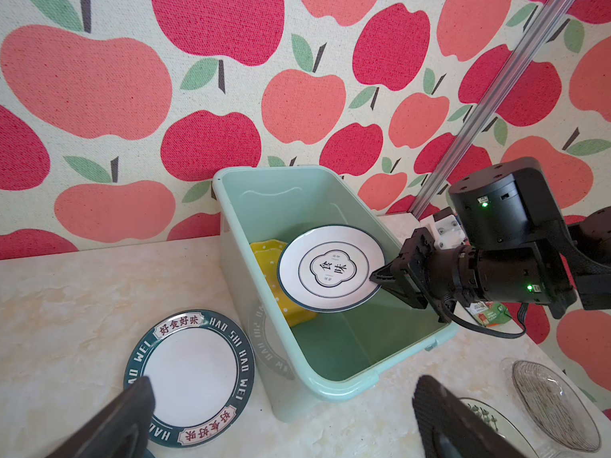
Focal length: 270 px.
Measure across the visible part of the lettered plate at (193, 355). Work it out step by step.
Physical span ≈ 17.8 cm
Opposite edges: (163, 320), (220, 433)
Apparent span = √((220 - 163)² + (433 - 320)²) = 127 px
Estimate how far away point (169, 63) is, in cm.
38.7
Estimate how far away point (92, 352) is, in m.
0.391
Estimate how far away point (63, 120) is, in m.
0.375
